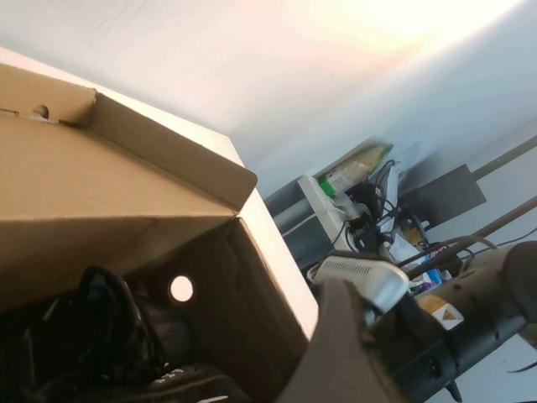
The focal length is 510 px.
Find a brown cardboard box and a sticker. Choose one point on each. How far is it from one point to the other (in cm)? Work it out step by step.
Brown cardboard box: at (105, 188), depth: about 36.0 cm
Sticker: at (442, 311), depth: about 34.3 cm
Gap in the image plane: about 24.6 cm
Depth gap = 36.0 - 34.3 = 1.7 cm
Total distance = sqrt(gap in the image plane^2 + depth gap^2) = sqrt(24.6^2 + 1.7^2) = 24.7 cm
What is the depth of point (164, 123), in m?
0.80
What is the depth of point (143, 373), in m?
0.34
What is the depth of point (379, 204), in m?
1.69
